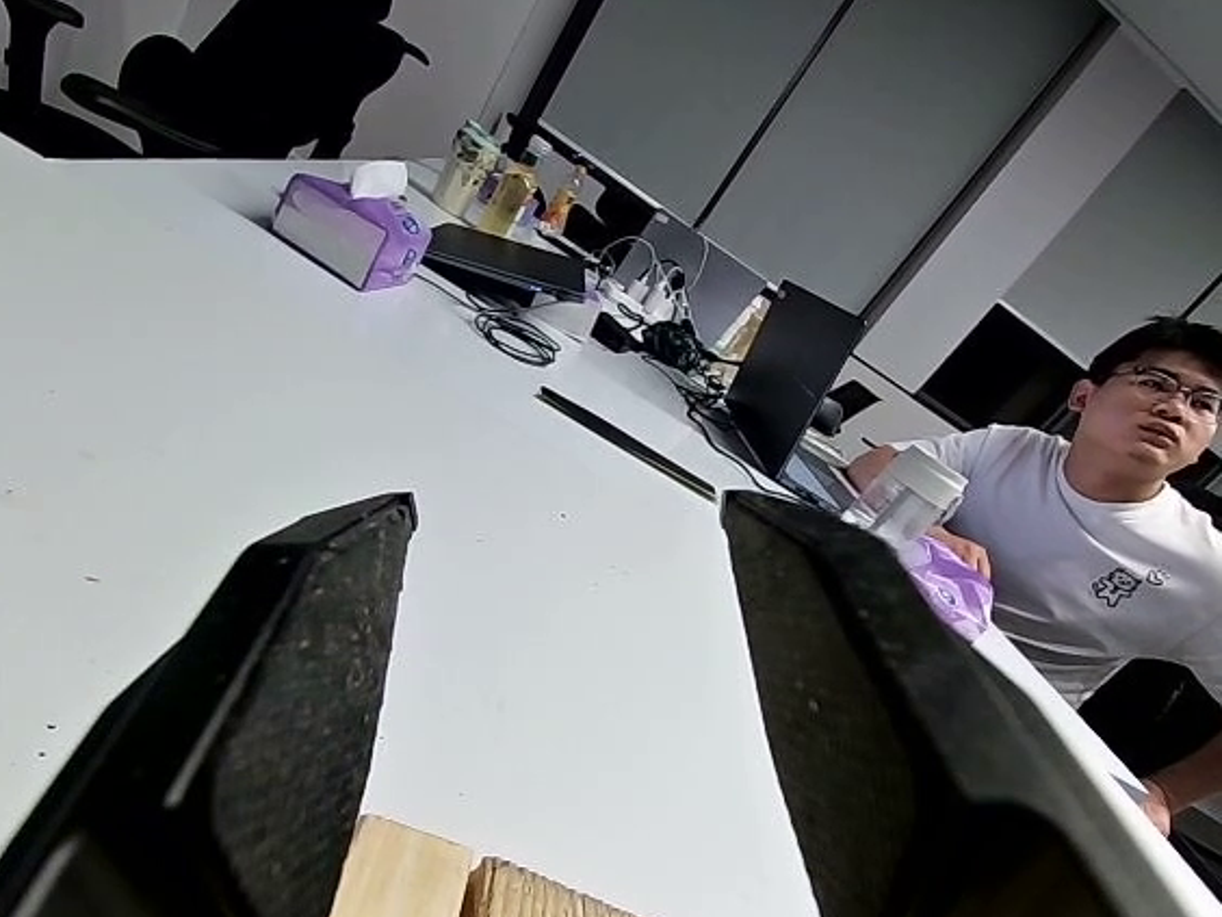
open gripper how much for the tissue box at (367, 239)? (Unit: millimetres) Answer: 68
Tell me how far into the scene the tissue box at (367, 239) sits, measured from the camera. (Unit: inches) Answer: 21.3
